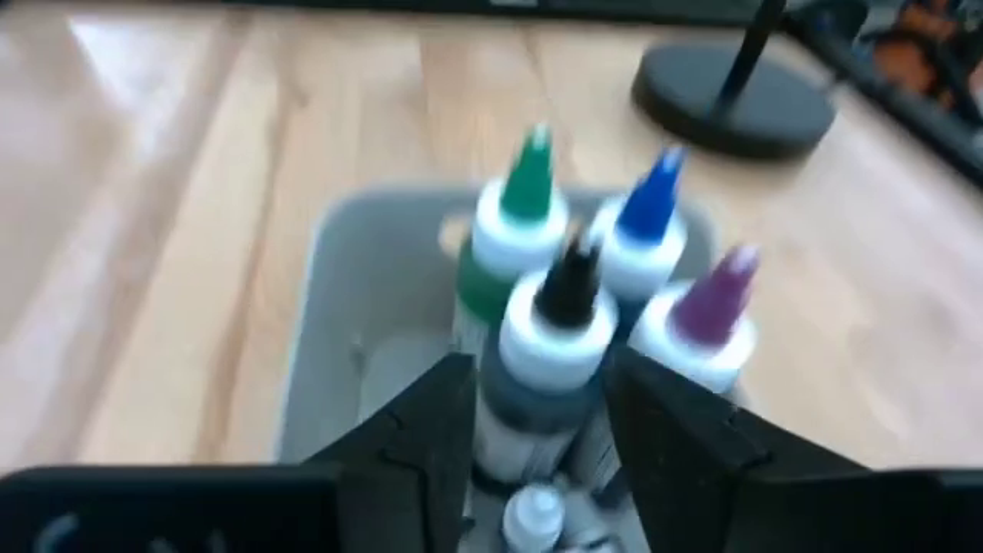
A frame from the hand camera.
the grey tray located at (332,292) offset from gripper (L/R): Left 6.7 cm
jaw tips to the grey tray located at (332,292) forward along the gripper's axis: 6.7 cm
